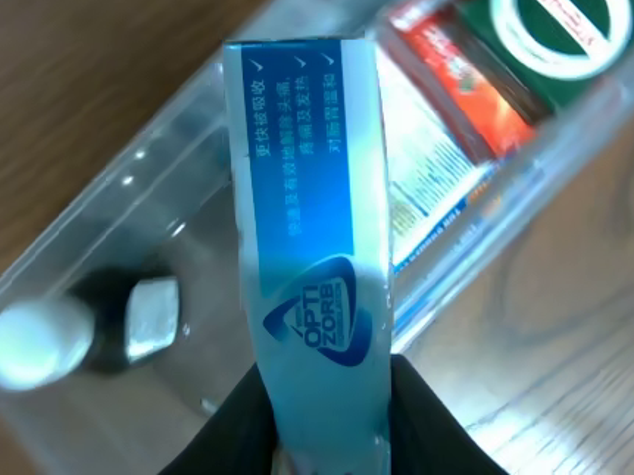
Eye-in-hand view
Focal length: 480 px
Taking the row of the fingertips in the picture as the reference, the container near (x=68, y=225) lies above it.
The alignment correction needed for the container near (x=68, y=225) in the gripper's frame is 11 cm left and 2 cm down.
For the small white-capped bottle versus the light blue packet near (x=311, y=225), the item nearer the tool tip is the light blue packet.
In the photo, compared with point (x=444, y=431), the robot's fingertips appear higher.
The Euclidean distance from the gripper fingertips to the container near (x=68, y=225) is 15 cm.
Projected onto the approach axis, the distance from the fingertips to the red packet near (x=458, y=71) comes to 16 cm.
